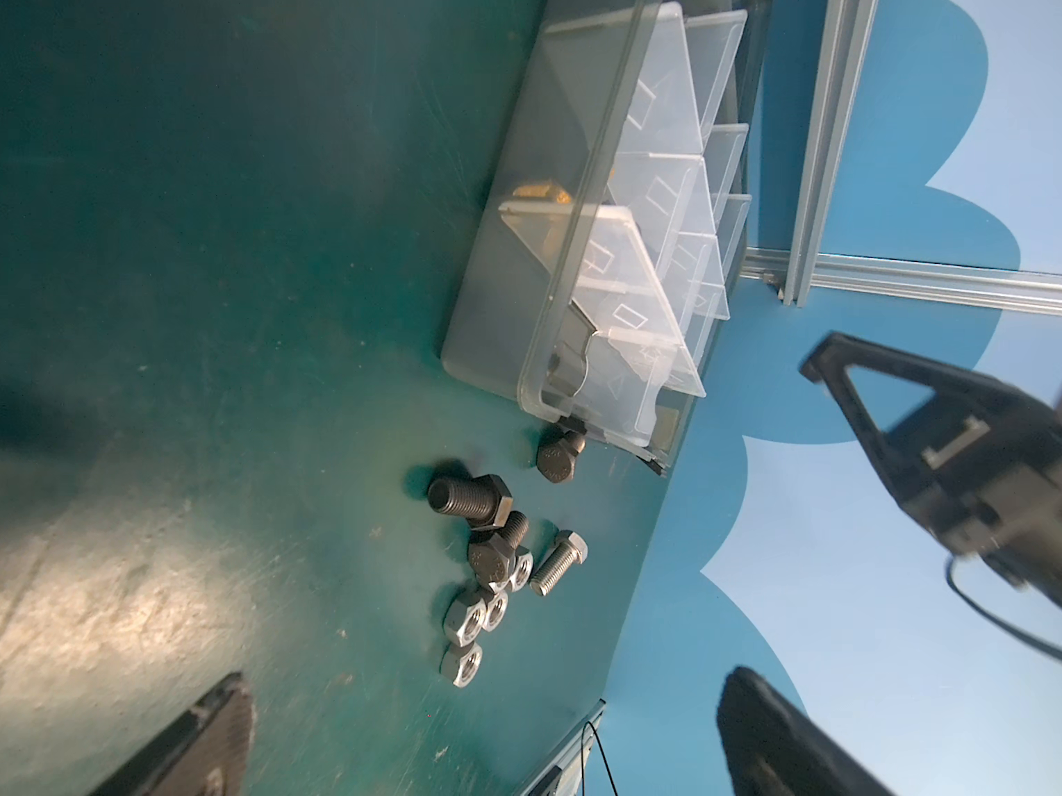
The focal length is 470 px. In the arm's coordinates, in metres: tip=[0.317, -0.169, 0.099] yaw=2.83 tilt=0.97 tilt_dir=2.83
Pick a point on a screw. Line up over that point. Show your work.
Screw: at (569, 545)
Spot straight below the gripper: (254, 505)
Error right in the picture ≈ 0.200 m
Error up in the picture ≈ -0.160 m
Picture right, in the arm's axes = (cos(yaw), sin(yaw)) = (cos(2.83), sin(2.83)) = (-0.952, 0.307)
Picture up, in the arm's axes = (-sin(yaw), cos(yaw)) = (-0.307, -0.952)
Move = error right · picture right + error up · picture up = 0.200 · (-0.952, 0.307) + (-0.160) · (-0.307, -0.952) = (-0.141, 0.214) m
Goal = tip + move = (0.317, -0.169) + (-0.141, 0.214) = (0.176, 0.045) m
Length of the move = √((-0.141)² + 0.214²) = 0.256 m
Lined up already (within 0.02 m)? 0.256 ≥ 0.02, so no
